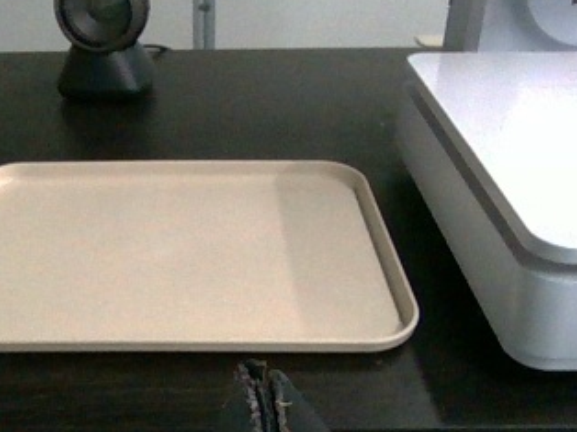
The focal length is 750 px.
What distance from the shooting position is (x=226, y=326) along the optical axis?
436 millimetres

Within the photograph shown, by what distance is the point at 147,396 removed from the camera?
1.276ft

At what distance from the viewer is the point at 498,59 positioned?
1.961 feet

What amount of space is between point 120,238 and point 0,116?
259mm

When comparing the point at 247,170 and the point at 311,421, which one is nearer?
the point at 311,421

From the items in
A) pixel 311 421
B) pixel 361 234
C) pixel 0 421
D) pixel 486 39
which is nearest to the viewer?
pixel 311 421

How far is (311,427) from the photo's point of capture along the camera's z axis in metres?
0.087

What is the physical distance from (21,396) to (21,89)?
0.451 m

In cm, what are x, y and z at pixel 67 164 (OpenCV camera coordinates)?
(-17.9, -4.2, 58.5)

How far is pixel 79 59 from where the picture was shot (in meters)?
0.718

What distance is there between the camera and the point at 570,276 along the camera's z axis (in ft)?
1.230

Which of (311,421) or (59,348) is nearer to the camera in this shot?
(311,421)

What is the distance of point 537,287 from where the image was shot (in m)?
0.379

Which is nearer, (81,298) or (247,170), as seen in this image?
(81,298)

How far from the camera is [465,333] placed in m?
0.440

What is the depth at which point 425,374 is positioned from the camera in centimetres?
41.1

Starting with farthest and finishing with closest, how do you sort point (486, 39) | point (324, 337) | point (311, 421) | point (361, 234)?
point (486, 39), point (361, 234), point (324, 337), point (311, 421)

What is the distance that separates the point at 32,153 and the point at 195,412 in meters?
0.339

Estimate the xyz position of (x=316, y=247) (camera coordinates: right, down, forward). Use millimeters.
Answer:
(18, 21, 511)

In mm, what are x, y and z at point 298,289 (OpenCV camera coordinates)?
(6, 46, 469)

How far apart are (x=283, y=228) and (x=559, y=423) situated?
220 mm

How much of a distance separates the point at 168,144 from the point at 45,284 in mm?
221

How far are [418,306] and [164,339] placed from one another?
0.155 metres
